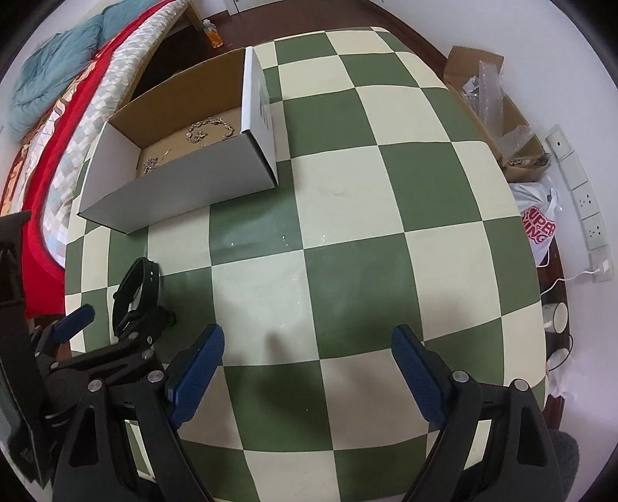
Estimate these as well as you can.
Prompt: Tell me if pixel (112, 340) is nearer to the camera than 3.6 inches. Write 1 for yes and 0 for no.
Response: 0

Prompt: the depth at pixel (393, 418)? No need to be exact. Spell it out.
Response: Five inches

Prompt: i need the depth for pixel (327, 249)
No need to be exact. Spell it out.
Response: Seven inches

